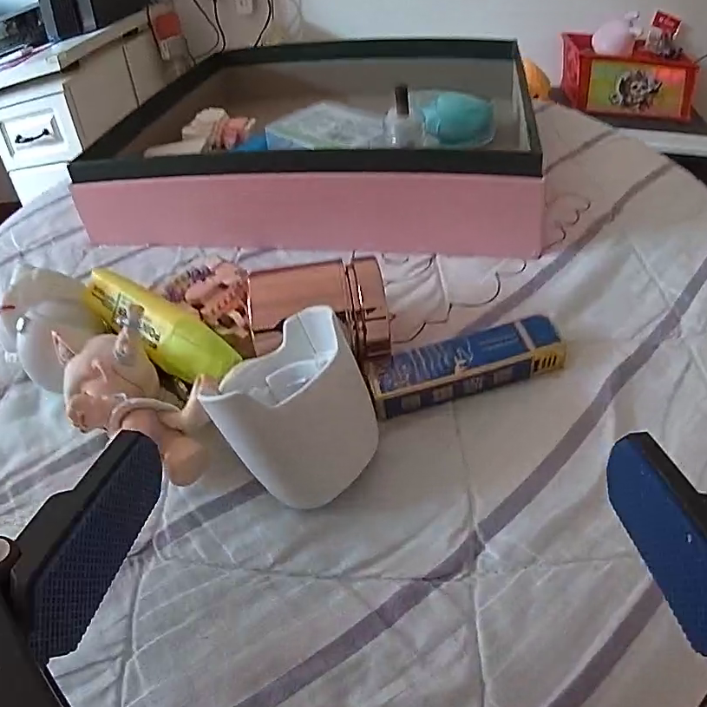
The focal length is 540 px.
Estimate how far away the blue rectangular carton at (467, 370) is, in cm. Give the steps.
Actual span ≈ 2.4 cm
Endpoints: (457, 334), (475, 394)
Span in the image = √((475 − 457)² + (394 − 334)²) = 63 px
Depth = focal length × actual span ÷ span in the image = 540 × 2.4 ÷ 63 = 20.6 cm
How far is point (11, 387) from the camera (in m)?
0.220
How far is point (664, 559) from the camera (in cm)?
7.8
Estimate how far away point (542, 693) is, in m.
0.113
